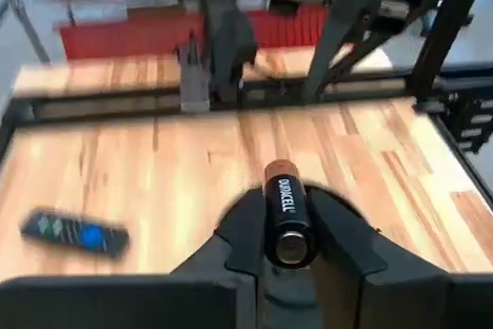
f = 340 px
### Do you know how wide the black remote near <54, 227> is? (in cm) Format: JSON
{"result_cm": 3.8}

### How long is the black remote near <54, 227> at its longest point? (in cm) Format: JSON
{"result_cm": 14.1}

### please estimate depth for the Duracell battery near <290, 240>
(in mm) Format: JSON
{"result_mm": 82}

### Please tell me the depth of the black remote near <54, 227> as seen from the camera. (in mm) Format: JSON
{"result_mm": 449}

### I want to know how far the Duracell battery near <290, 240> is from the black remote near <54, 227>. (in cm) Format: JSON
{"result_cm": 46.6}

